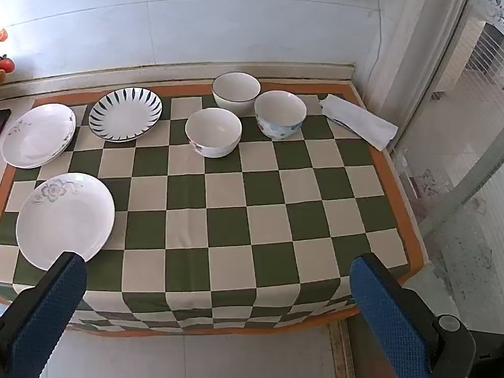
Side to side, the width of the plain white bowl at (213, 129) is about 11.6 centimeters.
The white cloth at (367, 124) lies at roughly 70.0 centimeters from the camera.
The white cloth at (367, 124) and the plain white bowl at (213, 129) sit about 37.0 centimeters from each other.
